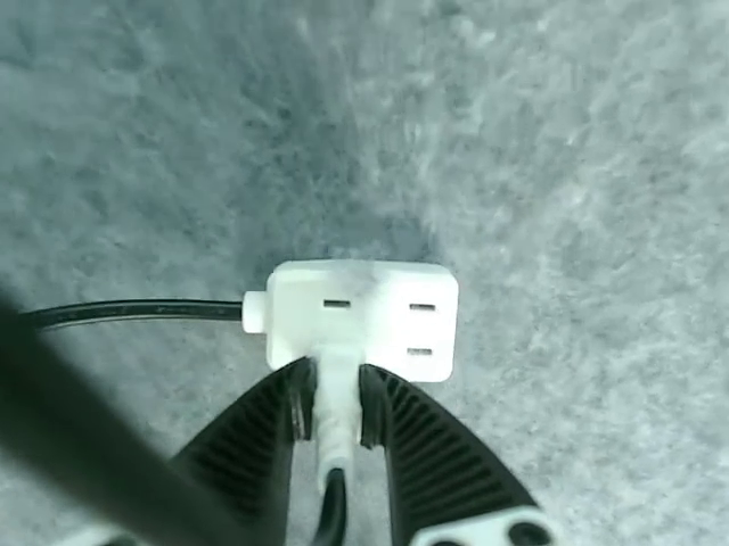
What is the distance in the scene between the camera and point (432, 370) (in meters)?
0.135

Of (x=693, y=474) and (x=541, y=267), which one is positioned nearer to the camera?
(x=541, y=267)

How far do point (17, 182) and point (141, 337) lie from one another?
0.054m

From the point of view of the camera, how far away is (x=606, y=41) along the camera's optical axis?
0.128m

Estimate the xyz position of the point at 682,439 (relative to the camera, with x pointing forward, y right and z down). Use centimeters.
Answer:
(16.3, 9.6, 5.3)

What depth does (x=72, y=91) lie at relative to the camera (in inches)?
5.21

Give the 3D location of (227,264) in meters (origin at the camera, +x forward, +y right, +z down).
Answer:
(0.147, -0.043, -0.003)

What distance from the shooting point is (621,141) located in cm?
13.6

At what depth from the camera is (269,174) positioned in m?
0.139

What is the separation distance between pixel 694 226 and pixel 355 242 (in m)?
0.094

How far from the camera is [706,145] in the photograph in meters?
0.136

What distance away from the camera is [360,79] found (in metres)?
0.131

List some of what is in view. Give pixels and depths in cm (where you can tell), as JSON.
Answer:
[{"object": "white two-prong plug", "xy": [338, 424], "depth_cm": 11.0}, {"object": "outlet socket", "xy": [362, 320], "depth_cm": 13.0}, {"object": "black cord", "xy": [138, 311]}]

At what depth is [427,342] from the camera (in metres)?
0.132

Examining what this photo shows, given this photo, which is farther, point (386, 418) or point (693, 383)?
point (693, 383)

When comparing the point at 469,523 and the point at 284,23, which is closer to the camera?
the point at 469,523

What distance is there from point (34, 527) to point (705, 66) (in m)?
0.250

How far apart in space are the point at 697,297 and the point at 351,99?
0.370 ft
